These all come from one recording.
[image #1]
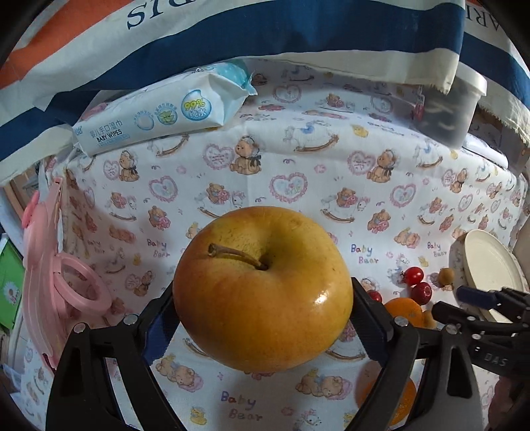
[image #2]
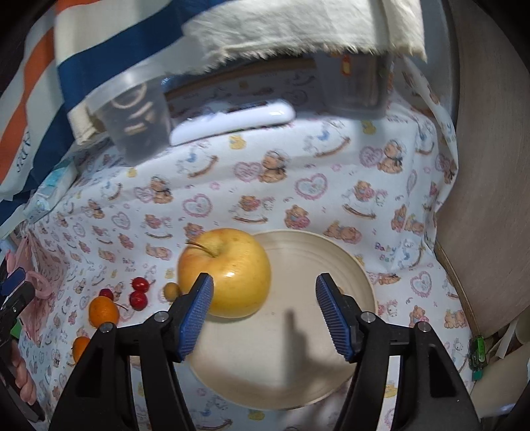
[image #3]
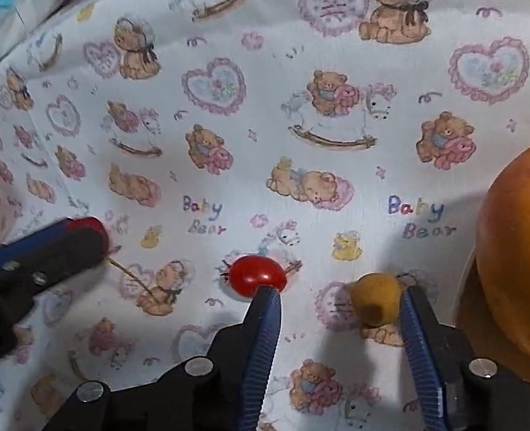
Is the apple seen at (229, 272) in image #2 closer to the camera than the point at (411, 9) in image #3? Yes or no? No
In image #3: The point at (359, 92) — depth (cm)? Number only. 15.9
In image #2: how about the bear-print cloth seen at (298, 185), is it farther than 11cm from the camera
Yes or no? Yes
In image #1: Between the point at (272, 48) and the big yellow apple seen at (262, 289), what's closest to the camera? big yellow apple seen at (262, 289)
